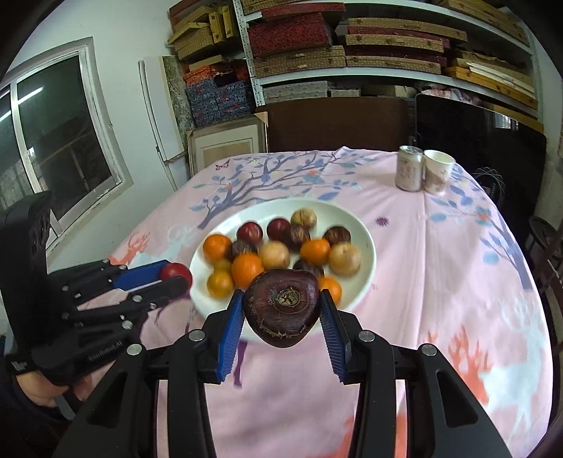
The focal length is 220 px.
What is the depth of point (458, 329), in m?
0.175
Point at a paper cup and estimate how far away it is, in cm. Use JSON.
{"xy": [438, 164], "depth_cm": 33.5}
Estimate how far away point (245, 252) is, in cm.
29.3
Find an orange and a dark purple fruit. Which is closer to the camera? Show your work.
Orange: pixel (247, 267), depth ≈ 26.0 cm
Dark purple fruit: pixel (280, 301), depth ≈ 10.6 cm
Compare the depths: 10.6 < 26.0
Answer: dark purple fruit
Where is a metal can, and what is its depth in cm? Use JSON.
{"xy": [409, 158], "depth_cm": 37.2}
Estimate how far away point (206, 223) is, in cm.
44.1
